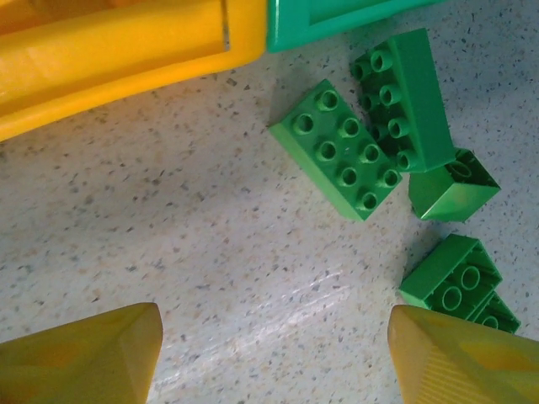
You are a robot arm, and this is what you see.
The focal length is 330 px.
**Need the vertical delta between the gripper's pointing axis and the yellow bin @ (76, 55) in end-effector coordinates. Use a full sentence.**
From the hand camera's perspective, the yellow bin @ (76, 55) is offset from the gripper centerline by 68 mm up.

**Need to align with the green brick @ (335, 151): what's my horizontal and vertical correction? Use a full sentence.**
In the wrist camera view, aligning the jaws with the green brick @ (335, 151) takes a move of 27 mm right and 26 mm up.

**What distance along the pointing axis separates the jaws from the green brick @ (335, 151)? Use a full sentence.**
In the gripper's forward direction, the gap from the tips to the green brick @ (335, 151) measures 76 mm.

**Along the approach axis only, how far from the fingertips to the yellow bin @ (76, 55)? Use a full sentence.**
Along the tool axis, the yellow bin @ (76, 55) sits beyond the tool tip by 41 mm.

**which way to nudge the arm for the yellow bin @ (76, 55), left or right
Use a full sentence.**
To grasp the yellow bin @ (76, 55), the jaws have to slide left.

